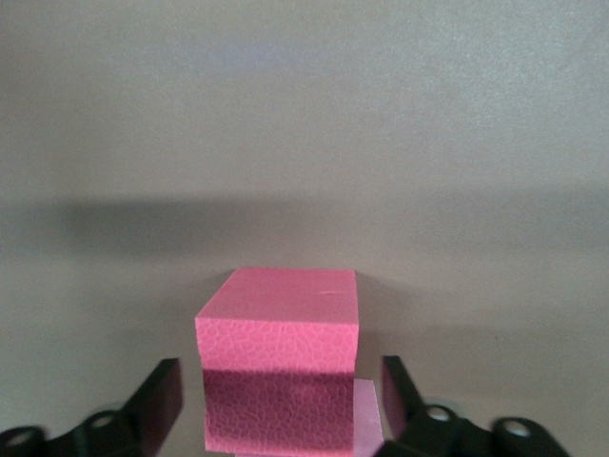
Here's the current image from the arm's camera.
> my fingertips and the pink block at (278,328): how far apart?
4.0 centimeters
